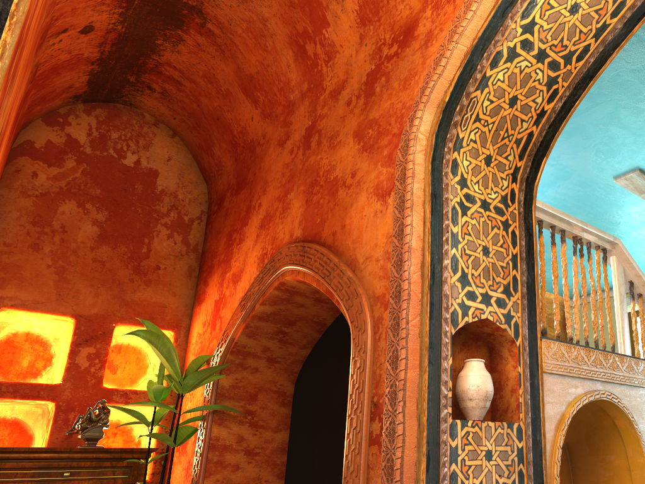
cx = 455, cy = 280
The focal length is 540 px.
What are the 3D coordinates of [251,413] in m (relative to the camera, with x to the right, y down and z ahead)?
(-2.03, 1.36, 5.49)

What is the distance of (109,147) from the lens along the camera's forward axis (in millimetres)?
6301

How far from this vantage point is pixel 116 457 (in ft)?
16.9

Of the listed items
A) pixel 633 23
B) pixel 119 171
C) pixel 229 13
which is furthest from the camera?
pixel 119 171

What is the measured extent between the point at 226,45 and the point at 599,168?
4.35 meters

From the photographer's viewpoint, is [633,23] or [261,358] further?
[261,358]

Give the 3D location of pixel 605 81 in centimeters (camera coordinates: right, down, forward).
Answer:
(139, -184, 498)

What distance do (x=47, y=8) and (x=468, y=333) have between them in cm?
392

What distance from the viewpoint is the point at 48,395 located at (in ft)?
17.7

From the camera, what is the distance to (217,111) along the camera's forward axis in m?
6.20

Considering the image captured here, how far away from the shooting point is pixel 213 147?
656cm

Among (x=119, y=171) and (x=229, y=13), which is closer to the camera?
(x=229, y=13)

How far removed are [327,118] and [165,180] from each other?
310 centimetres

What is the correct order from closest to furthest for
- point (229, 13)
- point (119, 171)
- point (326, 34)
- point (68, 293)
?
point (326, 34) < point (229, 13) < point (68, 293) < point (119, 171)

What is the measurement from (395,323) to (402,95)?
1.70 m

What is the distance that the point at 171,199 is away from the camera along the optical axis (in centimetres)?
665

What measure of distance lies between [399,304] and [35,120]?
5309 mm

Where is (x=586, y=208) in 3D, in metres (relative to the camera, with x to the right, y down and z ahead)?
(1.87, -1.01, 7.54)

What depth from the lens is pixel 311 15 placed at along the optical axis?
4.75 meters

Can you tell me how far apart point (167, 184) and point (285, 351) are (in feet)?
9.34

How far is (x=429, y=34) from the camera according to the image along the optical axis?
3.78 m

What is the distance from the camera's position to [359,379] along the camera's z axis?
3426 mm
